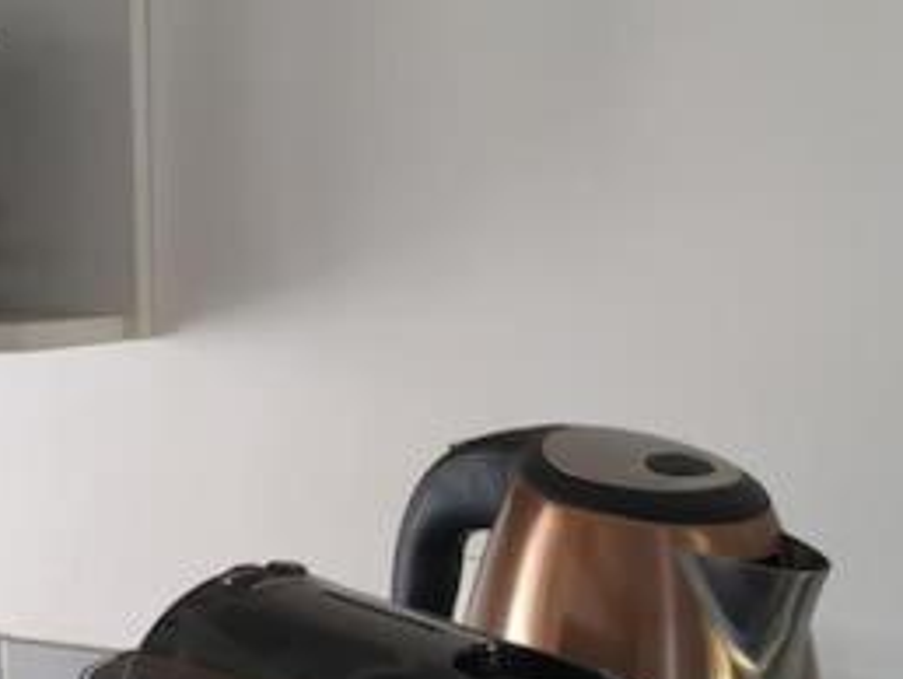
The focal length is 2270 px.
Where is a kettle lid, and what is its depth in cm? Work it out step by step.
Pixel: (642, 477)
Opposite edges: (537, 456), (768, 502)
Apparent size = √((768 - 537)² + (502 - 456)²) = 236 px
True size ≈ 9.4 cm
Depth = focal length · true size / apparent size = 2270 · 9.4 / 236 = 90.4 cm
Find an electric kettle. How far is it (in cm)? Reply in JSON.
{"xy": [680, 645], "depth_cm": 88.4}
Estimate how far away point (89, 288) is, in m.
1.29
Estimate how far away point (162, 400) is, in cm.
129.8
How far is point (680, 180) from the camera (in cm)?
113.9
